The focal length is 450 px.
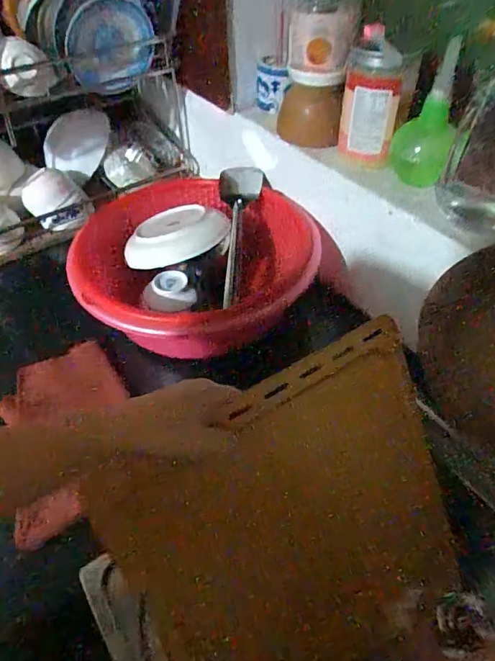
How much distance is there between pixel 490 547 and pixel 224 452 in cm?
29.9

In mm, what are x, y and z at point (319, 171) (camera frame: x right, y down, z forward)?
(111, -246, 701)

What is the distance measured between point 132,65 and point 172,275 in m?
0.411

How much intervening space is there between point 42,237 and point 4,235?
66 mm

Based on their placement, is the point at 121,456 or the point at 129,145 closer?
the point at 121,456

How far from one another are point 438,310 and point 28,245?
2.457 ft

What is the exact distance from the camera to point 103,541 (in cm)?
49.3

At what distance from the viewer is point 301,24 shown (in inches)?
24.29

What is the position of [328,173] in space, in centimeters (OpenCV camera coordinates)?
(12.2, -23.8, 68.2)

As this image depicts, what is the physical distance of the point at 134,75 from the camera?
2.723 ft

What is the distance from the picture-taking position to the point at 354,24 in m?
0.591

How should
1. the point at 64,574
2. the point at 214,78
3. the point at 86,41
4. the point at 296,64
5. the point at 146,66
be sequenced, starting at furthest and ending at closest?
the point at 214,78 → the point at 146,66 → the point at 86,41 → the point at 296,64 → the point at 64,574

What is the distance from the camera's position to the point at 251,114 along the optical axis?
2.650 ft

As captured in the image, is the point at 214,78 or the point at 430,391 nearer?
the point at 430,391

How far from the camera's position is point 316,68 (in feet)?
2.104

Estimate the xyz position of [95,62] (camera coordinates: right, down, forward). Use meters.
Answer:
(-0.257, -0.453, 0.763)

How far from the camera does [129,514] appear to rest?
1.656ft

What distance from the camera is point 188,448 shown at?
536 millimetres

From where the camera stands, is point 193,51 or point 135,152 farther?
point 135,152

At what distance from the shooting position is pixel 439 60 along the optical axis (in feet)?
1.752

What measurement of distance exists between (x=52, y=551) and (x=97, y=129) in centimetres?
83.8

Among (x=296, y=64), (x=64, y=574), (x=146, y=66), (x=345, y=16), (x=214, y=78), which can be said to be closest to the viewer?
(x=64, y=574)

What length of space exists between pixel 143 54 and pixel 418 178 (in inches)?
21.01
